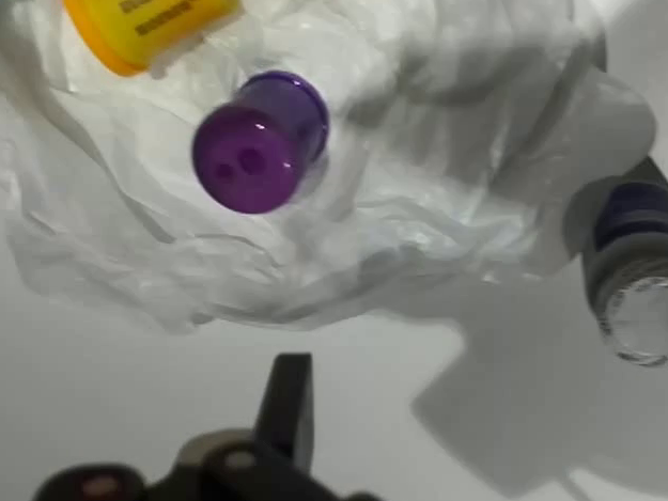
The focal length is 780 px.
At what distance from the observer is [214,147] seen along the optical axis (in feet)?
1.036

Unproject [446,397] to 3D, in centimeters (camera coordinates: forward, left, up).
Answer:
(42.0, -6.1, -8.0)

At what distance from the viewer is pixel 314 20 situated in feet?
1.116

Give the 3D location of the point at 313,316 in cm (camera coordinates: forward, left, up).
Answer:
(37.0, 0.9, -3.1)

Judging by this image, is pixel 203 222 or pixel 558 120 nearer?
pixel 558 120

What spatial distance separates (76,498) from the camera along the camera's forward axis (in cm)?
10.4

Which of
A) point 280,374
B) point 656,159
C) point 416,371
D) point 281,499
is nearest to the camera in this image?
point 281,499

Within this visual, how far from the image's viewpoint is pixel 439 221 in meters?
0.327

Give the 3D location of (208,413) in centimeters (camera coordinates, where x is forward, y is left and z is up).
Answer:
(46.2, 7.3, -9.6)

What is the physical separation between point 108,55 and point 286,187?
0.088m

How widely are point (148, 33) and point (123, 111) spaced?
2.61 inches

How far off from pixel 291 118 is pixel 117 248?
0.109 meters

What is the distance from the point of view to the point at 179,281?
1.208 ft

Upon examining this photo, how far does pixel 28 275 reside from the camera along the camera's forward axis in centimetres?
39.4

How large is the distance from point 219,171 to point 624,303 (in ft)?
0.538

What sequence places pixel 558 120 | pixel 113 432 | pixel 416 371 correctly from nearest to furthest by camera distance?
pixel 558 120 < pixel 416 371 < pixel 113 432

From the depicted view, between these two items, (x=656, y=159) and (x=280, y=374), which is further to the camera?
(x=656, y=159)

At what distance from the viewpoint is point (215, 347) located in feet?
1.442

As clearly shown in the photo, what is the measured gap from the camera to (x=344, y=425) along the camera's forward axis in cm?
44.3

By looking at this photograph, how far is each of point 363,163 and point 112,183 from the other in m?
0.126

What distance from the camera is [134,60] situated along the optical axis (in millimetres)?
327

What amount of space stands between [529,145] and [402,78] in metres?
0.066

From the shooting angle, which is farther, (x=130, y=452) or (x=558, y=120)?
(x=130, y=452)
